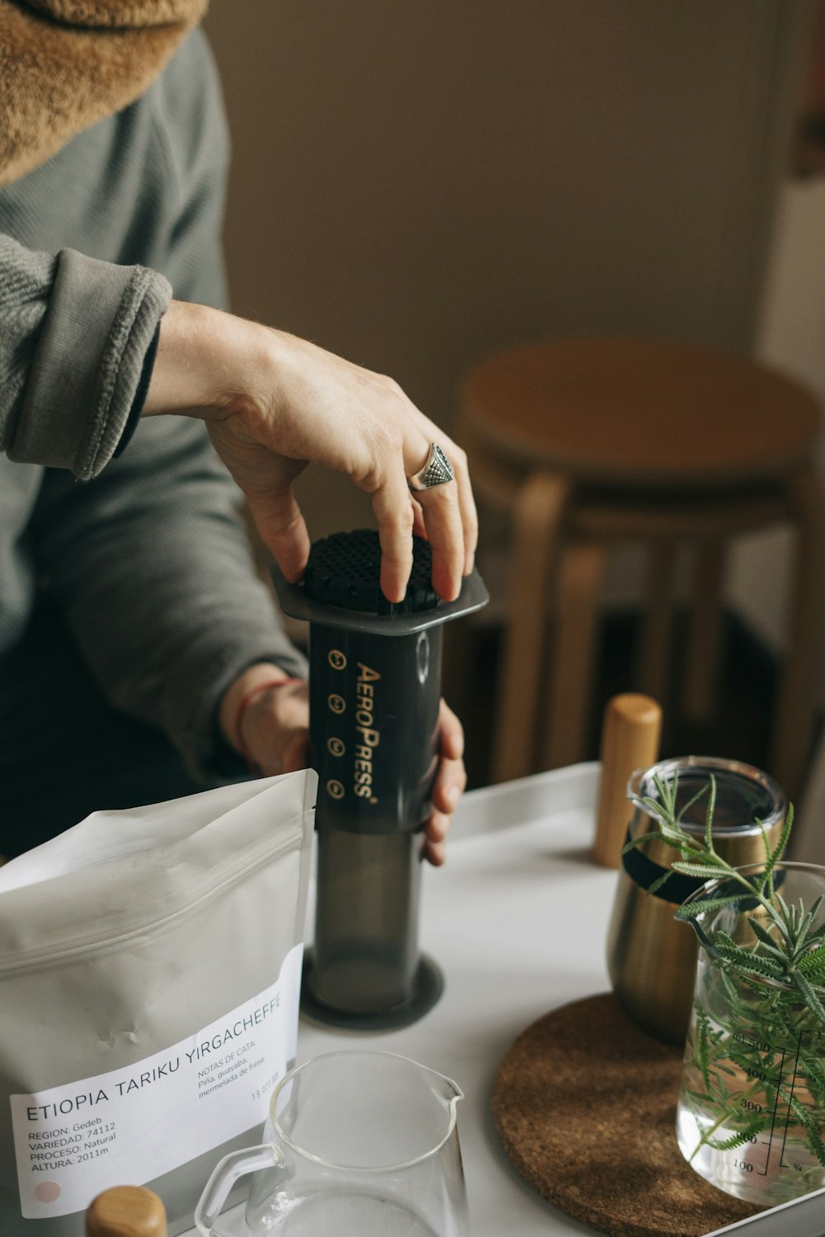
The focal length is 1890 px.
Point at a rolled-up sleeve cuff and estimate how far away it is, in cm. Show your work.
Pixel: (88, 362)
Endpoints: (54, 466), (120, 266)
Size in the image = √((120 - 54)² + (466 - 266)²) = 211 px
True size ≈ 9.6 cm
Distance from the camera = focal length × true size / size in the image = 1890 × 9.6 / 211 = 86.0 cm
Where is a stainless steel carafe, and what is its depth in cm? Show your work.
Pixel: (649, 917)
Endpoints: (632, 1018), (723, 761)
Size in the image = √((723 - 632)² + (1018 - 761)²) = 273 px
True size ≈ 13.9 cm
Distance from the camera = focal length × true size / size in the image = 1890 × 13.9 / 273 = 96.2 cm
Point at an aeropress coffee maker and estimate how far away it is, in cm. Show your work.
Pixel: (373, 775)
Endpoints: (369, 1026), (373, 533)
Size in the image = √((373 - 369)² + (1026 - 533)²) = 493 px
True size ≈ 24.6 cm
Distance from the camera = focal length × true size / size in the image = 1890 × 24.6 / 493 = 94.3 cm
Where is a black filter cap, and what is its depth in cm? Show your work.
Pixel: (361, 575)
Endpoints: (307, 565), (431, 587)
Size in the image = √((431 - 307)² + (587 - 565)²) = 126 px
True size ≈ 6.1 cm
Distance from the camera = focal length × true size / size in the image = 1890 × 6.1 / 126 = 91.5 cm
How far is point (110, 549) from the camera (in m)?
1.344
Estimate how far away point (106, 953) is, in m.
0.776
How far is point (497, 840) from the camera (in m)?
1.196
